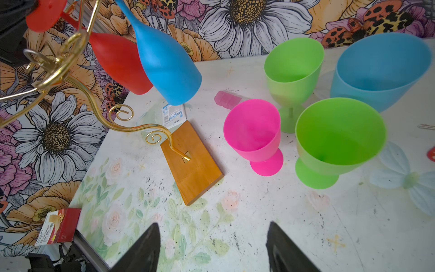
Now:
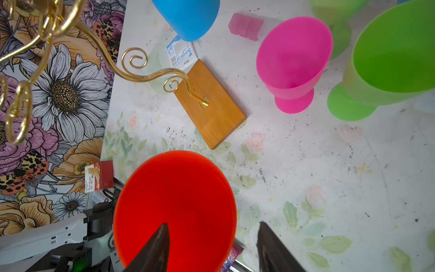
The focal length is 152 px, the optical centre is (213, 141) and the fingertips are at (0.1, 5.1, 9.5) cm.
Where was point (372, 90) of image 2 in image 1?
[316, 160]
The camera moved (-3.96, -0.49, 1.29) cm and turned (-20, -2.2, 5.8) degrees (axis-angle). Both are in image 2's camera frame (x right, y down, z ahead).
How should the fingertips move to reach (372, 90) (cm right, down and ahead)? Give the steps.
Same point in image 1: (316, 160)
Lens distortion: small
Without the rotation = (316, 160) rotated by (20, 2.2, -5.8) degrees = (327, 94)
Shift in x = 327 − 372 = -45 px
Pixels from centre = 327 − 213 = 114 px
Depth = (focal length × move right − pixels from centre × move ahead) / shift = (152 × (-3.96) − 114 × 1.29) / (-45) = (-601.92 − 147.06) / (-45) = -748.98 / (-45) = 16.6 cm
Right of the camera ≈ 17.3 cm
Down from the camera ≈ -5.3 cm
Offset = (right, down, depth) − fingertips = (17.3, -5.3, 16.6) − (0.1, 5.1, 9.5) = (17.2, -10.4, 7.1) cm
If I closed now, would that point be between the fingertips? no
